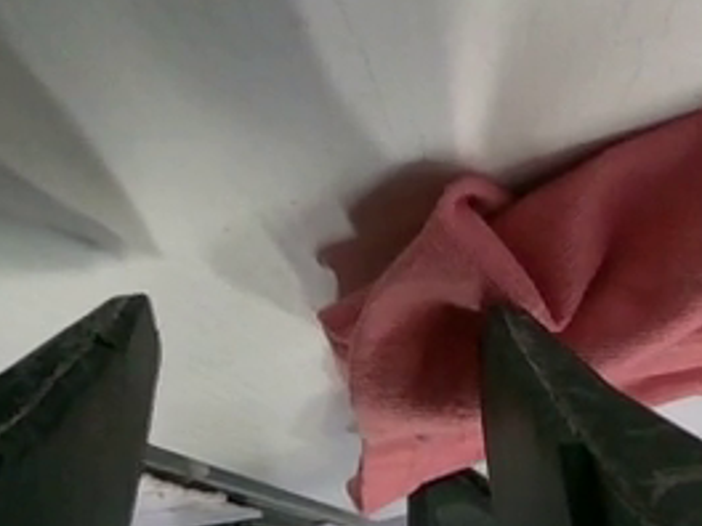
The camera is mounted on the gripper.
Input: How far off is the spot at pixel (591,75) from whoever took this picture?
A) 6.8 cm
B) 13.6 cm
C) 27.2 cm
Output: B
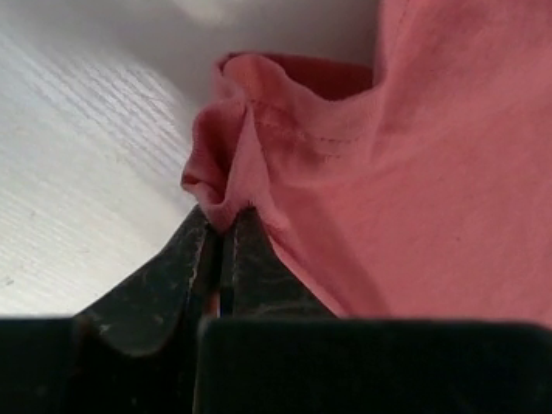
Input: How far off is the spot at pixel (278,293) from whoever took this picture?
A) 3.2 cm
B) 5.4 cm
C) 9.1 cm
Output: C
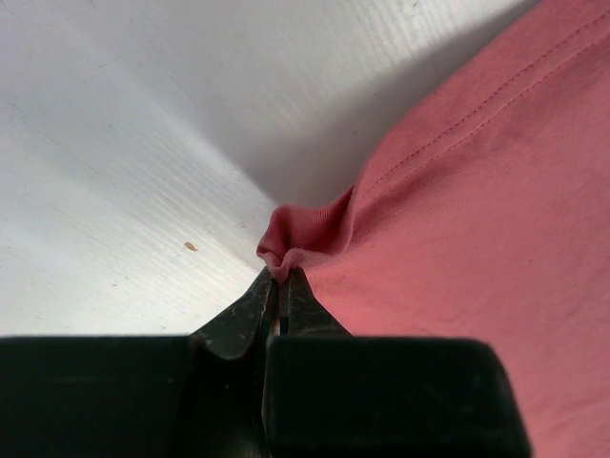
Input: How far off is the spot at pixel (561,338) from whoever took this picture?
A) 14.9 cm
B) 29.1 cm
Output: B
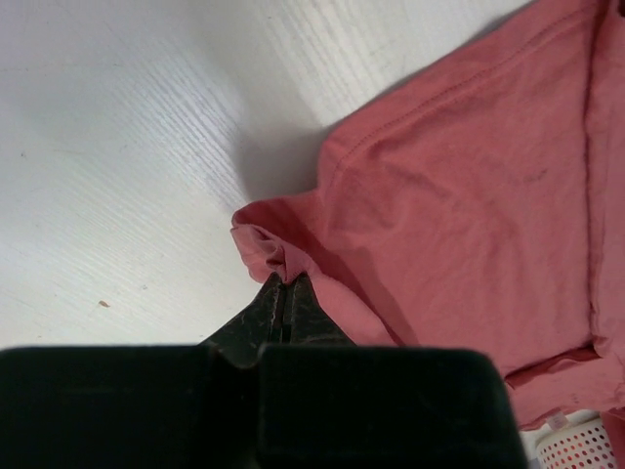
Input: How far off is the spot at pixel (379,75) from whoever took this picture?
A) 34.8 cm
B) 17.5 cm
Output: B
